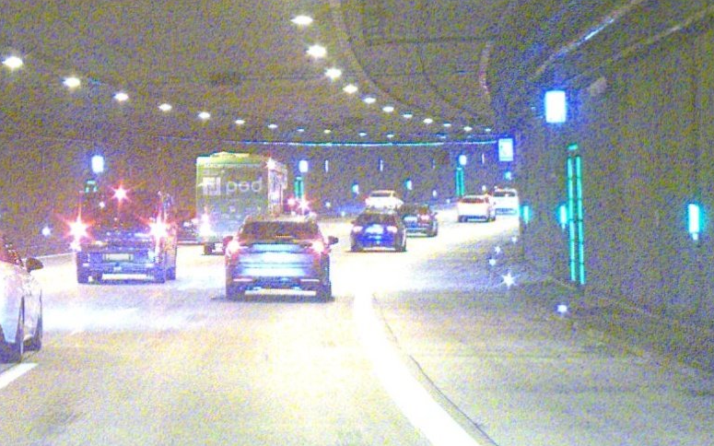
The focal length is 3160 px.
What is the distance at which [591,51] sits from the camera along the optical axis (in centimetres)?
5281

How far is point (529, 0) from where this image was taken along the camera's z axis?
189 feet

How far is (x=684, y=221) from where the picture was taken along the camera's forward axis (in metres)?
40.9

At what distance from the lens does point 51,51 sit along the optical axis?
67579 millimetres

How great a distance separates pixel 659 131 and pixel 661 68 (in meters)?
1.05

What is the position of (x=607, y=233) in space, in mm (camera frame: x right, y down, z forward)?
(4376, 189, 55555)

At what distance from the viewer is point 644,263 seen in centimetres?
4687

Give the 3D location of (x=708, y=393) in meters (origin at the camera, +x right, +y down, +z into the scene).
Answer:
(2.94, 1.43, 26.67)

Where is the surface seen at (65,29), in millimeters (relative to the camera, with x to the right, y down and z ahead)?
(-5679, -3765, 61549)

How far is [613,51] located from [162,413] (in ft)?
93.2

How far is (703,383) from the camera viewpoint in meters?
28.2

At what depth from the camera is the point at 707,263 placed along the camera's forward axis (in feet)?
127

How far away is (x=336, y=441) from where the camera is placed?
2061cm

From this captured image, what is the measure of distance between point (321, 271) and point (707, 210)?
15.1 m

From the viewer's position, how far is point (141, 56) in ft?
245
